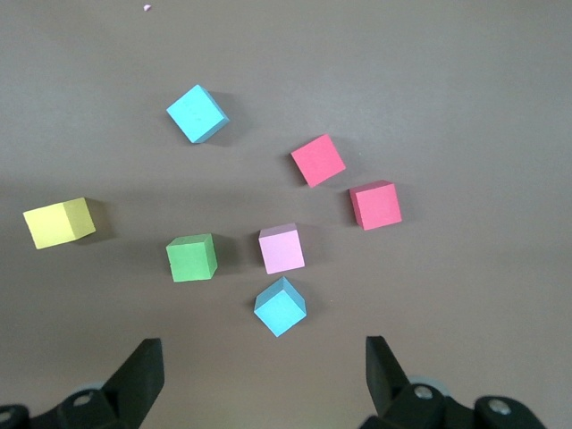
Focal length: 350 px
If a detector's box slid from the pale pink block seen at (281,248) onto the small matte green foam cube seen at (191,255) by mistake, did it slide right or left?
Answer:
Left.
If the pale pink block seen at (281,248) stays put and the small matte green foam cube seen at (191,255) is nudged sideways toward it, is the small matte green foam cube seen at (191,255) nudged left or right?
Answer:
Right.
